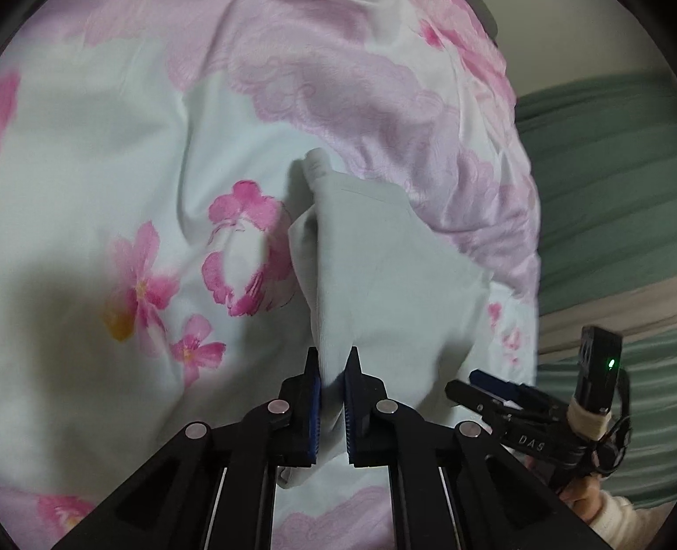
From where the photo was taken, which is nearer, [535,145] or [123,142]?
[123,142]

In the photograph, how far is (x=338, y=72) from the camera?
0.443ft

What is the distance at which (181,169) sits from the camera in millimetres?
101

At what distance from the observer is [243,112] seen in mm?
120

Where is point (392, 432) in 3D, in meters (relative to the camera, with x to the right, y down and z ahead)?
(0.016, 0.046, 0.068)

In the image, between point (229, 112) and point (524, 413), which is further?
point (524, 413)

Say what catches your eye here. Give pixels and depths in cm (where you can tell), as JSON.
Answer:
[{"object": "garment", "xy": [379, 274], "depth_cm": 17.5}, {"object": "bedspread", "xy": [94, 163]}]

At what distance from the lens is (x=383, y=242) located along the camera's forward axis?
0.573 feet

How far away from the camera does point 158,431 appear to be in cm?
9.1

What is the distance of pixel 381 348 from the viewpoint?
0.583 ft

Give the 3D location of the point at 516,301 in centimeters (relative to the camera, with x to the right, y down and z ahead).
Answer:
(35.4, 4.9, 45.0)

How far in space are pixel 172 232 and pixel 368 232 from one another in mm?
109

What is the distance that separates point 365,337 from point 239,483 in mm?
131

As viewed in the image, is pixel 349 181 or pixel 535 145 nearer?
pixel 349 181

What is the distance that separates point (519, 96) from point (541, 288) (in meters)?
1.569

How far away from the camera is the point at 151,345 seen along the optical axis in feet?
0.310

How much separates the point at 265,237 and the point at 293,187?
3.4 cm

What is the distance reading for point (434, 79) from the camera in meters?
0.182
